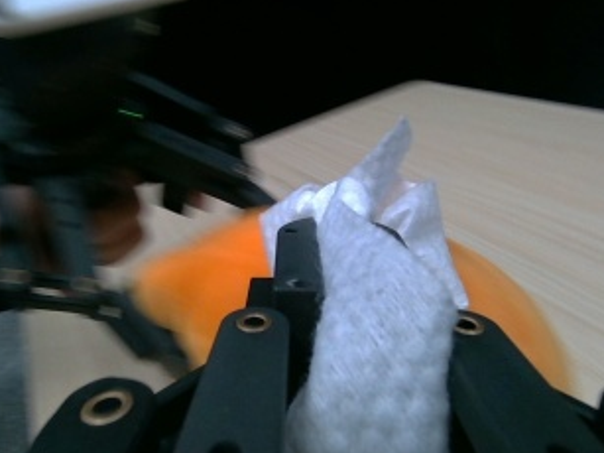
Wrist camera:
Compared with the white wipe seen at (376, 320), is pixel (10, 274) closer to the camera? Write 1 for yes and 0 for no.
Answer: 0
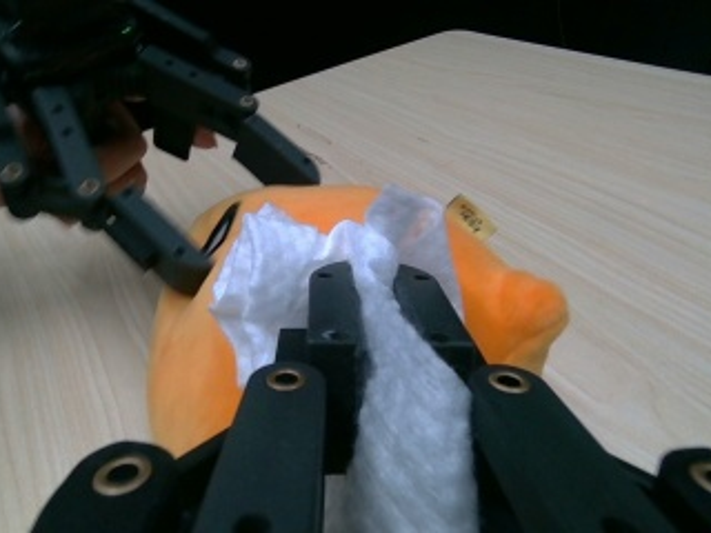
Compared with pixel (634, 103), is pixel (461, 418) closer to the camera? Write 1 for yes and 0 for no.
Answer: 1
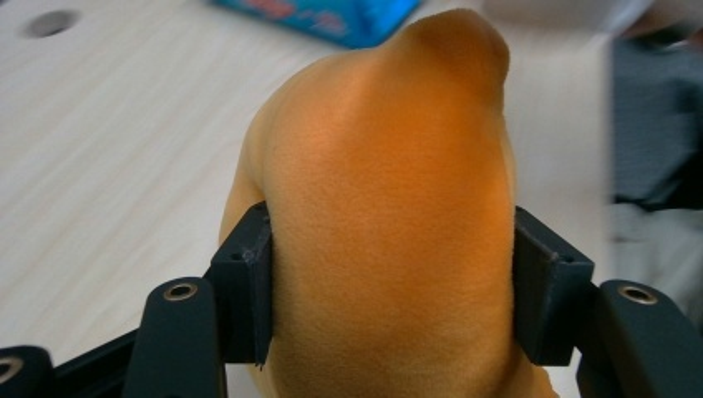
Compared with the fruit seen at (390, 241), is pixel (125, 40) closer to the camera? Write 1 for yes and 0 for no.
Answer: 0
